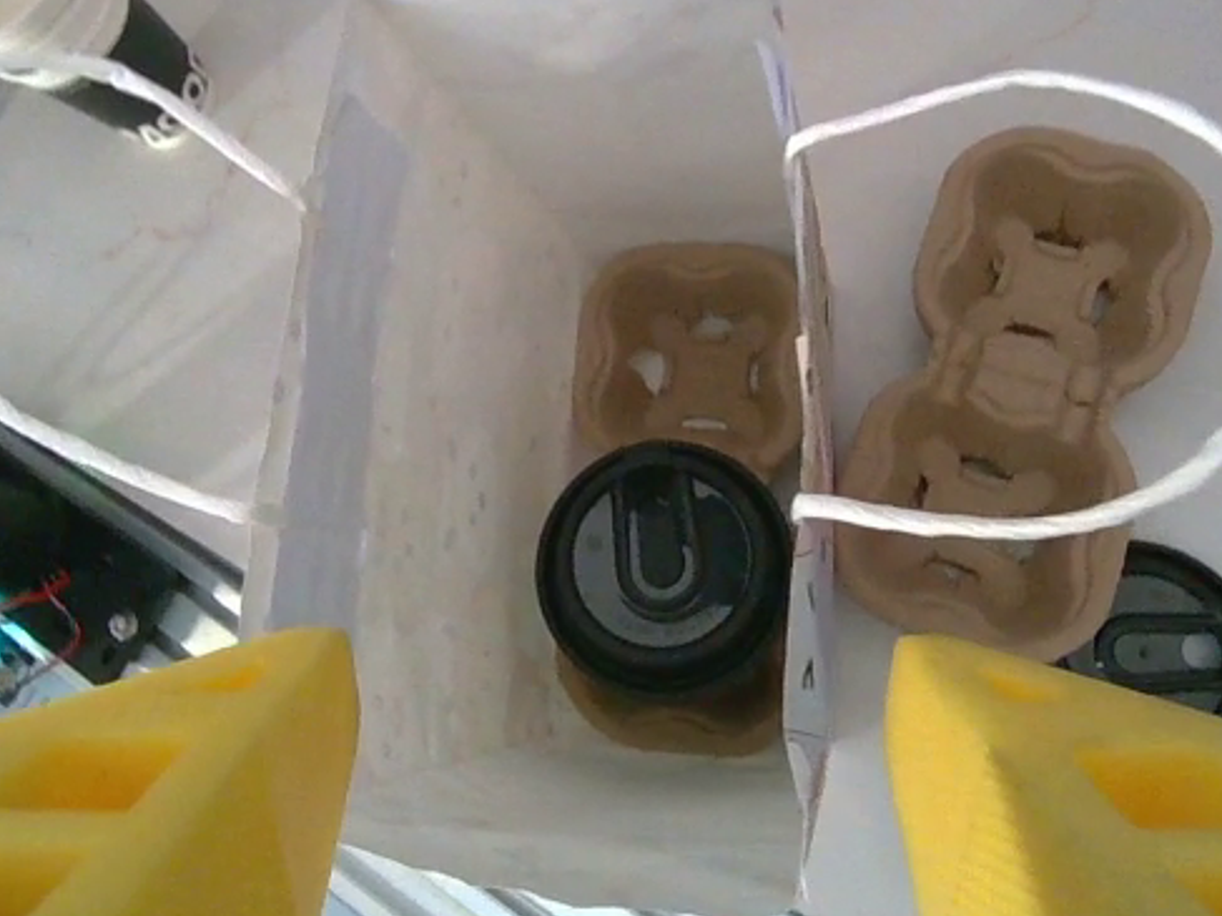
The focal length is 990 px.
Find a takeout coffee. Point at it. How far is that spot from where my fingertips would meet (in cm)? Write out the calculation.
Where the fingertips would meet: pixel (621, 679), depth ≈ 9.4 cm
Takeout coffee: pixel (663, 565), depth ≈ 32.6 cm
Ahead = object depth - fingertip depth = 32.6 - 9.4 = 23.2 cm
Right of the fingertips ≈ 1.7 cm
Down from the fingertips ≈ 4.6 cm
Total distance = √(ahead² + right² + down²) = √(23.2² + 1.7² + 4.6²) = 23.7 cm
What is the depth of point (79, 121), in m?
0.642
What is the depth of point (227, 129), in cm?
60.8
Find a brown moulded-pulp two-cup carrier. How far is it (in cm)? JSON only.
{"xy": [691, 340], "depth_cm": 47.8}
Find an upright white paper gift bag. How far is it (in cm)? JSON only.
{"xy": [437, 455], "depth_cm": 31.7}
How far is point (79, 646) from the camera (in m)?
0.517
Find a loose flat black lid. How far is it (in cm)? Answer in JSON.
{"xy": [1165, 648], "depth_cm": 38.4}
